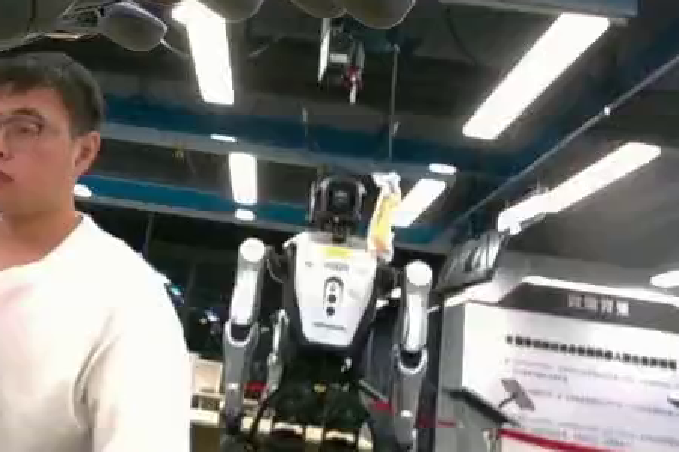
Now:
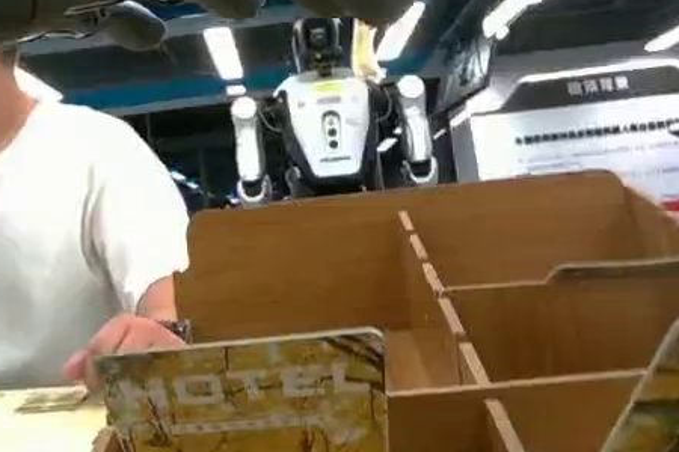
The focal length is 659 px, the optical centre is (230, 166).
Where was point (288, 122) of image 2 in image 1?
[292, 277]
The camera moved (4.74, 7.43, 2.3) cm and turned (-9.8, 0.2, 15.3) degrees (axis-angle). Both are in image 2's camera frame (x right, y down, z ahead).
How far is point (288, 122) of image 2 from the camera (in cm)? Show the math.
Same point in image 1: (292, 277)
Lens distortion: small
Corrected for the turn = (292, 277) rotated by (9.8, -0.2, -15.3) degrees = (301, 145)
Parallax in y = 145 - 122 = 23 px
Pixels from centre = 145 - 166 = -21 px
Depth = (focal length * move down - pixels from centre * move ahead) / parallax = (659 * 7.43 - (-21) * 2.3) / 23 = (4896.37 - (-48.3)) / 23 = 4944.67 / 23 = 215.0 cm
